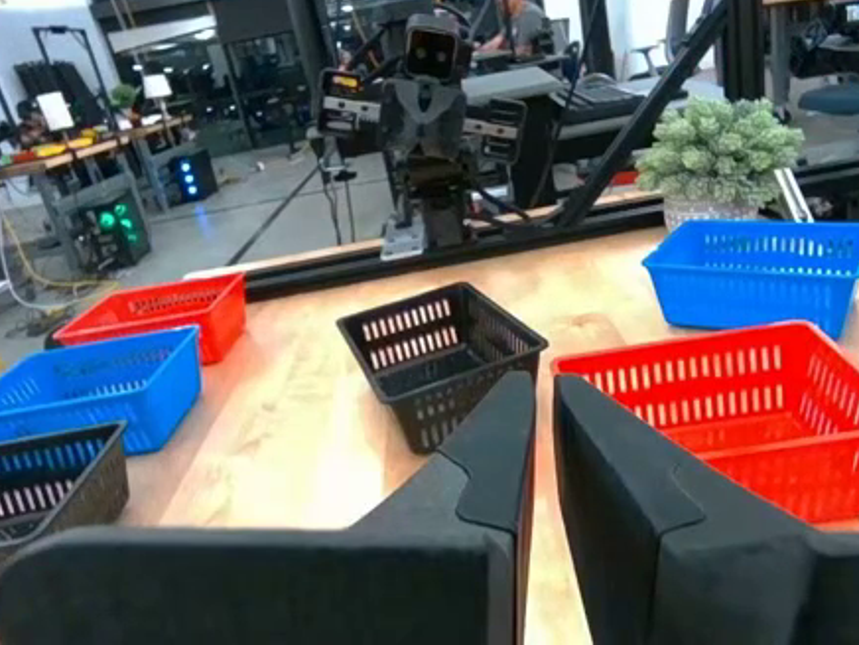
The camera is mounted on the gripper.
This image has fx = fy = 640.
For a grab at the centre of this view, which way should the robot correct to get the blue basket at (743, 273), right or left? right
If this photo were printed across a two-page spread, which page would the blue basket at (743, 273) be on, right or left? right
